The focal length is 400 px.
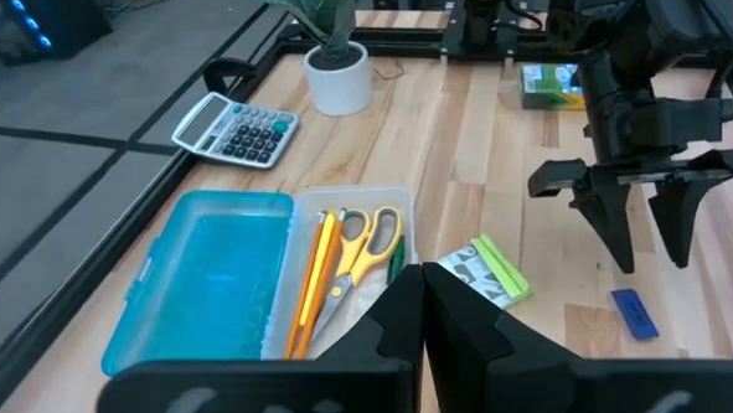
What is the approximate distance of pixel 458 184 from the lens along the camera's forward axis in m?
0.500

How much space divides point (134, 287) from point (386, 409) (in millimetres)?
482

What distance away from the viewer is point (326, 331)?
0.382 m

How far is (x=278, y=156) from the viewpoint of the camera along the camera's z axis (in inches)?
22.71

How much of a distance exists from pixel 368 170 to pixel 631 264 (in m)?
0.318

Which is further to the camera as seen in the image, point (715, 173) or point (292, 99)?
point (292, 99)

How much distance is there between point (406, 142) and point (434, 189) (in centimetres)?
10.1

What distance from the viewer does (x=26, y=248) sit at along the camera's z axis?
1.866 metres

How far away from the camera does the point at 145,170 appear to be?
2160 mm

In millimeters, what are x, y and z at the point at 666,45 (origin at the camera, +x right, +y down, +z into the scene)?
(231, -124, 299)

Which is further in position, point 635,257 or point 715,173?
point 635,257

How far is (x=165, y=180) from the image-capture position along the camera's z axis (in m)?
0.545

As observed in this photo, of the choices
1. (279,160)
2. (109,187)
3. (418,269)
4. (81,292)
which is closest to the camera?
(418,269)

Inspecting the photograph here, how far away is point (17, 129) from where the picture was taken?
2611mm

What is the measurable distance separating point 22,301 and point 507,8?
6.680 feet

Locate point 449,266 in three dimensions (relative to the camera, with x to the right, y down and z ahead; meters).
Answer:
(0.085, 0.060, 0.405)

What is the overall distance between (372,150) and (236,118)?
21.9cm

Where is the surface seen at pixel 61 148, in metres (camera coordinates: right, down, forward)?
(-1.789, -0.342, 2.410)

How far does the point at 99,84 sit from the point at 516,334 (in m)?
3.515

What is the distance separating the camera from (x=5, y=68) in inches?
127.51

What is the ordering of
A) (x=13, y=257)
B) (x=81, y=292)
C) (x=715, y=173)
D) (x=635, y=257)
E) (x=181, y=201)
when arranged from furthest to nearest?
(x=13, y=257) → (x=181, y=201) → (x=81, y=292) → (x=635, y=257) → (x=715, y=173)

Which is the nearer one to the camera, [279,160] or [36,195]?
[279,160]

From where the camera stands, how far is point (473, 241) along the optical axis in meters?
0.422
